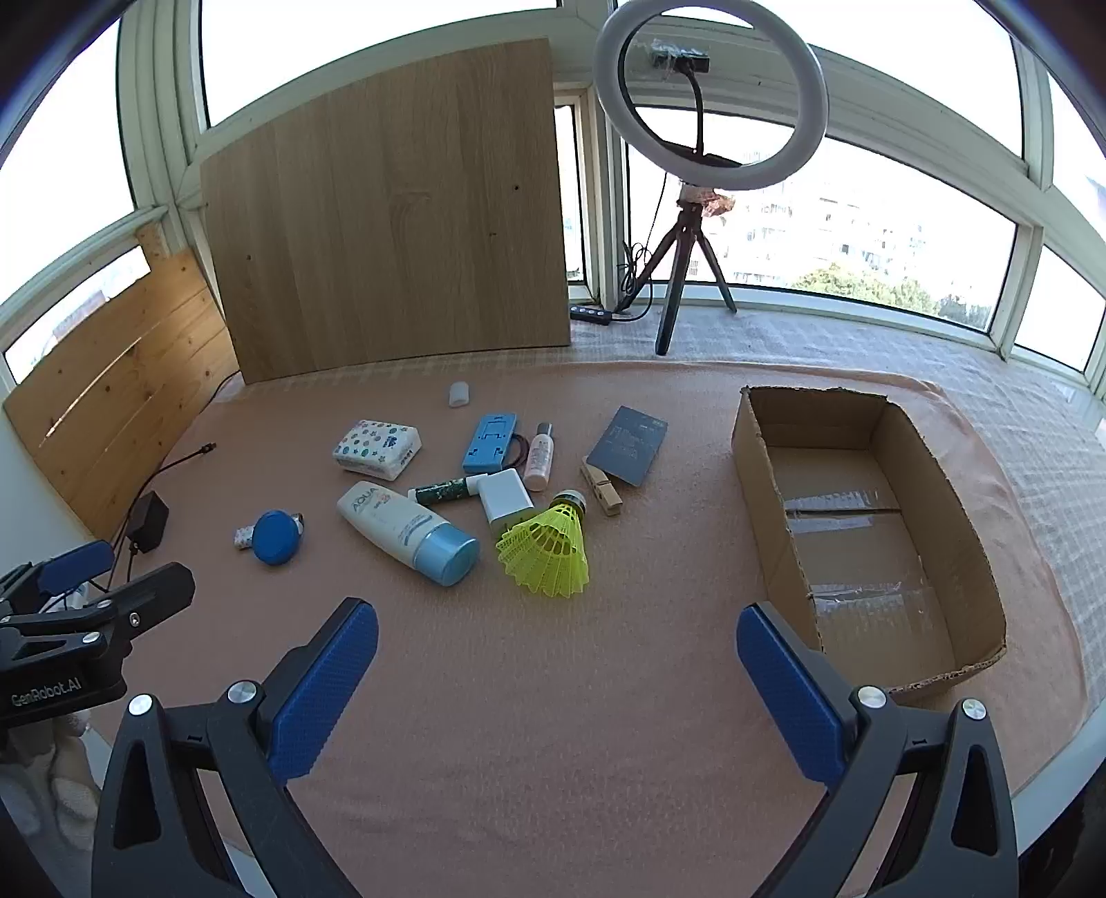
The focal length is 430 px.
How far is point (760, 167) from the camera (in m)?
0.316
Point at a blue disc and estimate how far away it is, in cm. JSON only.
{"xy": [274, 531], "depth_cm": 31.7}
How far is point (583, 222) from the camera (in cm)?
53.4
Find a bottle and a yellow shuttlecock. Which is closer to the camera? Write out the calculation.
Bottle: pixel (397, 525), depth ~ 30.4 cm
Yellow shuttlecock: pixel (543, 556), depth ~ 27.3 cm
Comparison: 27.3 < 30.4
Closer: yellow shuttlecock
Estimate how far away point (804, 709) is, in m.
0.065
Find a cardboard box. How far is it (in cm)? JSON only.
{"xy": [873, 559], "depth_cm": 26.4}
